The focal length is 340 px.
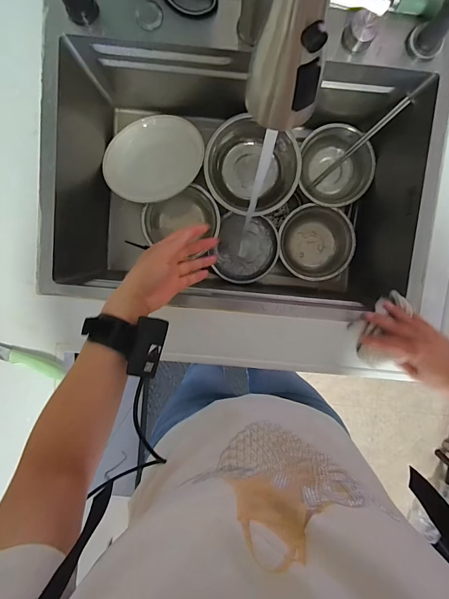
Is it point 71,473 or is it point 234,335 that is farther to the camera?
point 234,335

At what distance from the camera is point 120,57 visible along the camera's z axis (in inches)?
21.02

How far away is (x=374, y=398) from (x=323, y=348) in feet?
3.662

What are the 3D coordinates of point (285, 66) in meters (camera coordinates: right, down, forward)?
(0.037, -0.140, 0.206)

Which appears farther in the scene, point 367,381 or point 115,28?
point 367,381

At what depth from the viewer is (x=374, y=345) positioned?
0.516 metres

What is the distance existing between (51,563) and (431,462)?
68.76 inches

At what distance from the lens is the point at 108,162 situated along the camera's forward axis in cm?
66.9

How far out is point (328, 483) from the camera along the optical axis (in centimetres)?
26.8

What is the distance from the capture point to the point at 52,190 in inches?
20.30

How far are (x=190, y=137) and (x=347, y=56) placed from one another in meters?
0.298

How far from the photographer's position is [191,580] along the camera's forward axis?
18.7 cm

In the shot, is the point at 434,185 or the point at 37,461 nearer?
the point at 37,461

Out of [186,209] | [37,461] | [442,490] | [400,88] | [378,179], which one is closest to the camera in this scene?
[37,461]

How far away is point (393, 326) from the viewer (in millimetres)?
503

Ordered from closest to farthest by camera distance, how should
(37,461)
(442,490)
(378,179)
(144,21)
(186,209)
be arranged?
1. (37,461)
2. (144,21)
3. (378,179)
4. (186,209)
5. (442,490)

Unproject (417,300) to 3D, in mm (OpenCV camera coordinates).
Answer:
(308, 2, 546)

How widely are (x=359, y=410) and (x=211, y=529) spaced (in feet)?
4.719

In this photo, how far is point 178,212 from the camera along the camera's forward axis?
0.744 metres

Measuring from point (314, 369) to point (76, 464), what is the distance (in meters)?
0.380

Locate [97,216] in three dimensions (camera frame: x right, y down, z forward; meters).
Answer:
(-0.252, -0.164, 0.676)

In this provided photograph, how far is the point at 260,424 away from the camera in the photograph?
1.208 feet

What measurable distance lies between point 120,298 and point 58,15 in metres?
0.428
